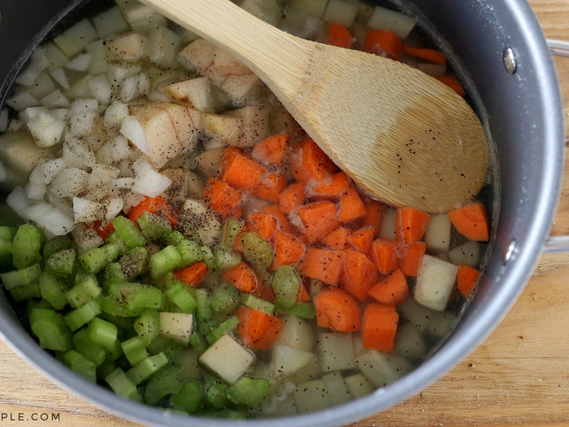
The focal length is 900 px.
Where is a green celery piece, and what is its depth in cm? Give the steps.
Position in the image: (248, 391)
Opposite edges: (226, 395), (269, 386)
Size in pixels = √((269 - 226)² + (395 - 386)²) = 44 px
True size ≈ 1.8 cm
Distance from the camera = focal length · true size / size in pixels = 900 · 1.8 / 44 = 36.8 cm
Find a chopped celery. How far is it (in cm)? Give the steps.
Position in the image: (26, 246)
Opposite edges: (21, 268), (31, 224)
Size in pixels = √((31 - 21)² + (268 - 224)²) = 45 px
True size ≈ 1.9 cm
Distance from the camera = focal length · true size / size in pixels = 900 · 1.9 / 45 = 38.0 cm
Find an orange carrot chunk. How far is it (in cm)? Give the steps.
Position in the image: (337, 311)
Opposite edges: (316, 295), (360, 327)
Size in pixels = √((360 - 316)² + (327 - 295)²) = 54 px
True size ≈ 2.4 cm
Distance from the camera = focal length · true size / size in pixels = 900 · 2.4 / 54 = 40.0 cm
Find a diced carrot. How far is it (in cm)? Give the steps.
Position in the image: (357, 274)
Opposite edges: (353, 249), (363, 299)
Size in pixels = √((363 - 353)² + (299 - 249)²) = 51 px
True size ≈ 2.3 cm
Distance from the camera = focal length · true size / size in pixels = 900 · 2.3 / 51 = 40.6 cm
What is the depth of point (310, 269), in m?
0.399
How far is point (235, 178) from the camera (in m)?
0.413
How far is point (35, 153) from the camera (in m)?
0.415
